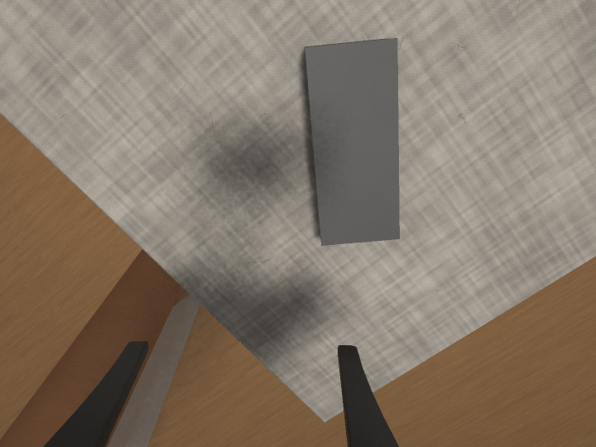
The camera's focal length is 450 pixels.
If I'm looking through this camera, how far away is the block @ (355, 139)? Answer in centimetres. 23.4
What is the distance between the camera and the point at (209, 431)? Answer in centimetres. 160.7
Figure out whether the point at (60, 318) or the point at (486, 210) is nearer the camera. point at (486, 210)
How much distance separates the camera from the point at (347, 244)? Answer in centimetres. 29.1
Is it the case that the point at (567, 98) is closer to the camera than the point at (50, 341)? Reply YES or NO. YES
